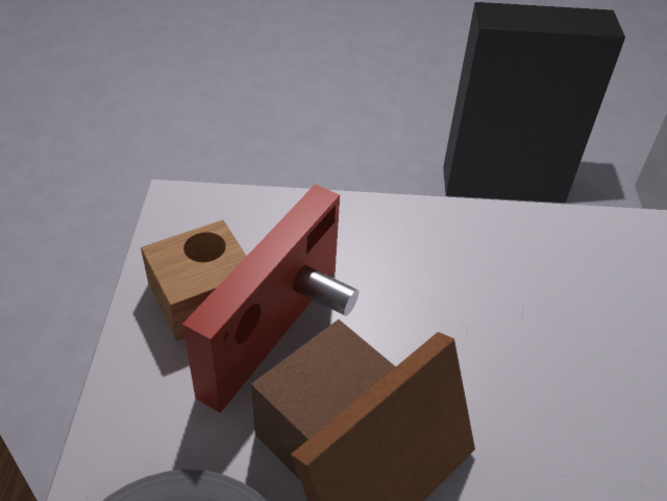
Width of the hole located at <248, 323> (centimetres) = 3.5
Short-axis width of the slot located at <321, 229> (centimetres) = 2.2
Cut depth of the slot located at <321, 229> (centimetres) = 1.1
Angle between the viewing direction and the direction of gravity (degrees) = 44
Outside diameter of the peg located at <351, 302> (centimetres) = 2.5
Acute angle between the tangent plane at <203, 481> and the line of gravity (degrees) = 69
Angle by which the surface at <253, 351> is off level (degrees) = 90
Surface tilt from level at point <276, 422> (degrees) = 90
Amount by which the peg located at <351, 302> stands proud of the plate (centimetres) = 5.1
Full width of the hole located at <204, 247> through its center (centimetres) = 3.7
